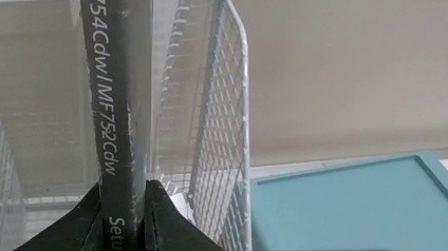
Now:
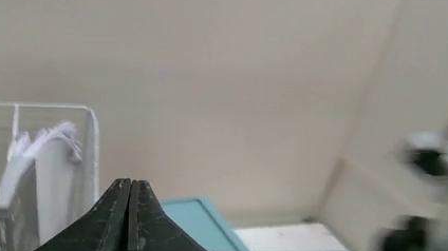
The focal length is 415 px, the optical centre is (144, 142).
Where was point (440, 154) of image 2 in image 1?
moved
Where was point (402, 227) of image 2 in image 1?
moved
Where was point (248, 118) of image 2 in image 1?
out of view
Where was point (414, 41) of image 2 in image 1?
out of view
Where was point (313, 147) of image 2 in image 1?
out of view
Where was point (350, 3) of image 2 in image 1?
out of view
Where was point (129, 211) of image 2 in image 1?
on the gripper
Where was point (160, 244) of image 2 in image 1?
on the gripper
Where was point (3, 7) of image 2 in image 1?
out of view
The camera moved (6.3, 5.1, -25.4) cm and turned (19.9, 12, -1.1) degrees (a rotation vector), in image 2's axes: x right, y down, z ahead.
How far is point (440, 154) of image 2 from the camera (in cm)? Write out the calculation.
Match in image 1: it moved, so can't triangulate
Depth by eye ≈ 25.3 cm
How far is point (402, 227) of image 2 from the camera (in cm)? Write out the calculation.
Match in image 1: it moved, so can't triangulate
Depth by eye ≈ 27.0 cm
